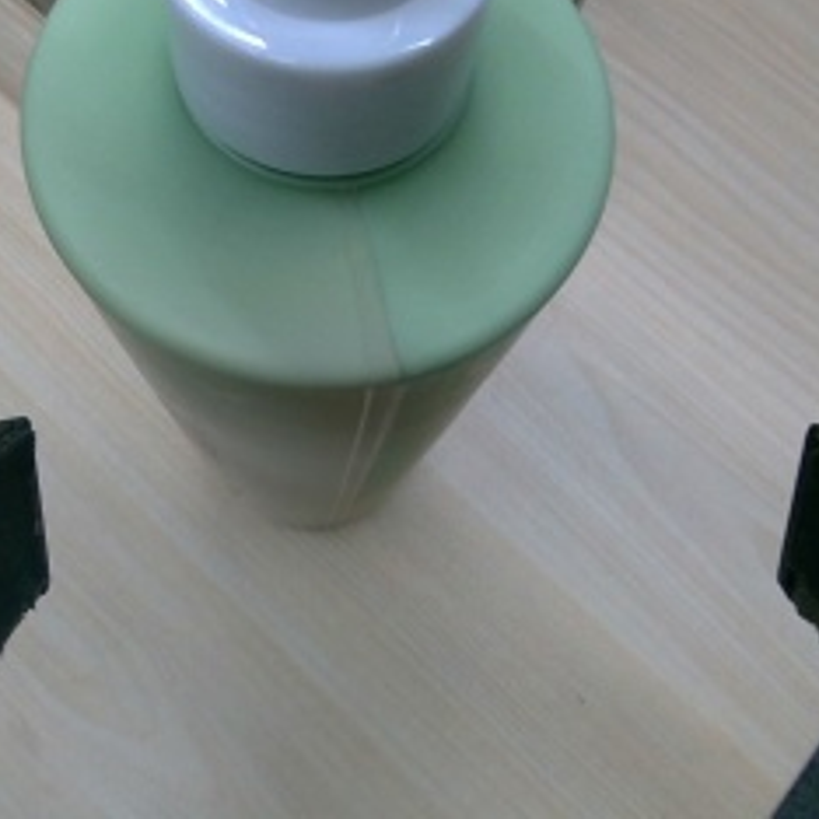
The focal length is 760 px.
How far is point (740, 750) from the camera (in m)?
0.253
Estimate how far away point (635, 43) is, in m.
0.325
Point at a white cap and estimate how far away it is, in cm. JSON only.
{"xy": [320, 61], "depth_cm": 7.4}
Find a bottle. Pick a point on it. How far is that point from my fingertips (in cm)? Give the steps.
Where the fingertips would meet: pixel (401, 442), depth ≈ 11.2 cm
Bottle: pixel (320, 145), depth ≈ 8.6 cm
Ahead = object depth − fingertip depth = 8.6 − 11.2 = -2.6 cm
Right of the fingertips ≈ -1.1 cm
Down from the fingertips ≈ -3.5 cm
Straight-line distance = √(ahead² + right² + down²) = √((-2.6)² + (-1.1)² + (-3.5)²) = 4.5 cm
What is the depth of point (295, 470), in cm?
15.2
